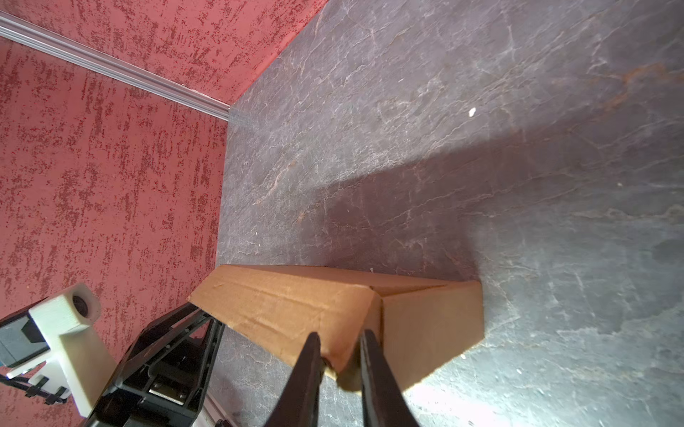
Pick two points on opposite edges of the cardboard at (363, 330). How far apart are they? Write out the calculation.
Real span ≈ 19.3 cm
Edges: (214, 316), (477, 342)
Apparent span = √((477 - 214)² + (342 - 316)²) = 264 px
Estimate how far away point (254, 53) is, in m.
0.571
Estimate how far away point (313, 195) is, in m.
0.379
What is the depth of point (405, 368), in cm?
11.2
